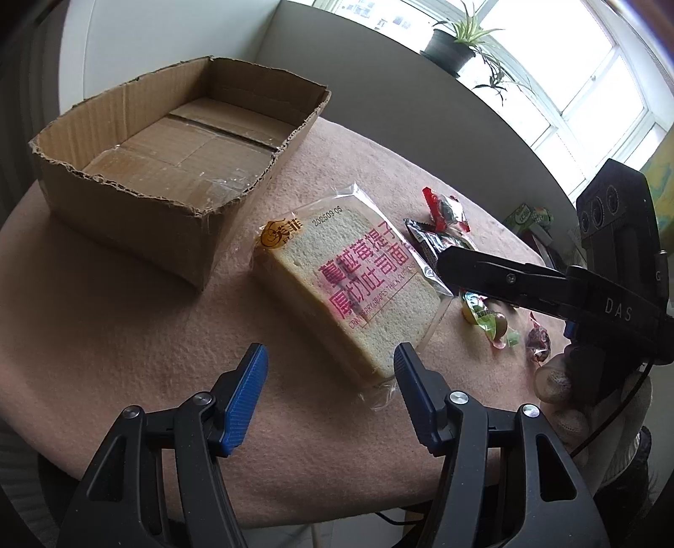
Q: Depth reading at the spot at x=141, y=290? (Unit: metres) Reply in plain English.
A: It's roughly 0.116 m from the lens.
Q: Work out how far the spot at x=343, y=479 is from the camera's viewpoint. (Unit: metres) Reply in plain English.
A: About 0.109 m.
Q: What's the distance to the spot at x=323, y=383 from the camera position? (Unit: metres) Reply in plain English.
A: It's roughly 0.136 m from the lens.
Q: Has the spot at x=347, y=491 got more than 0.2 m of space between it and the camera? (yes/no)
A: no
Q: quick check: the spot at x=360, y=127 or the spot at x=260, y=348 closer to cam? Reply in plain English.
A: the spot at x=260, y=348
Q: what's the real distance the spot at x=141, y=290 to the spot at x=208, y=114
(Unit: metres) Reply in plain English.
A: It's about 0.224 m.
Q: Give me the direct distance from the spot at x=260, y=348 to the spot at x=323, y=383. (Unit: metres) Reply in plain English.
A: I get 0.047 m.
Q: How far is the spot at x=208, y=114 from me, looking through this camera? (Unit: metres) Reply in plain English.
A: 0.224 m or so.
